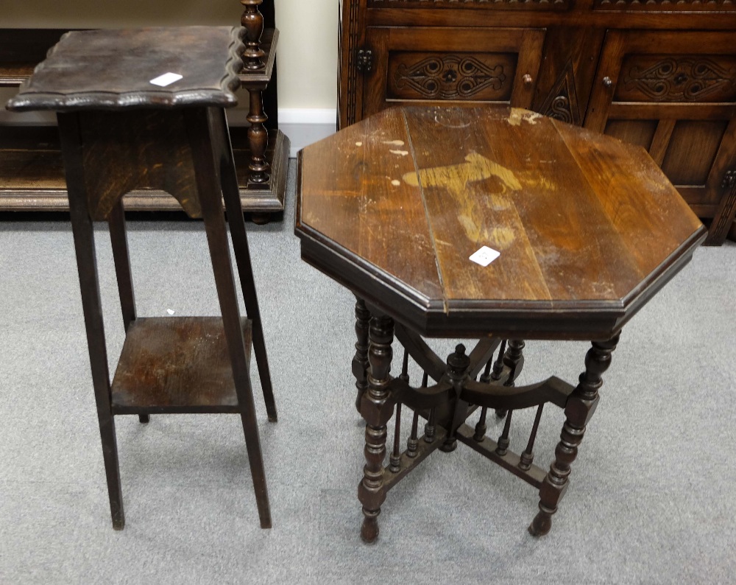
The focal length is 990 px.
Physically, the plant stand lower shelf seen at column 177, row 367 is about 0.24 m in length.
The oak plant stand seen at column 181, row 166 measures 0.25 m across.
The overall length of the oak plant stand seen at column 181, row 166 works out to 0.76 m.
From one end to the other, the octagonal table top seen at column 498, row 203 is roughly 0.62 m.
Based on the photo, the length of the carved floral panel seen at column 451, row 76 is estimated at 0.30 m.
Of the plant stand lower shelf seen at column 177, row 367 and the carved floral panel seen at column 451, row 76, the one farther from the camera is the carved floral panel.
The picture puts the turned table leg seen at column 375, row 422 at a depth of 1.65 m.
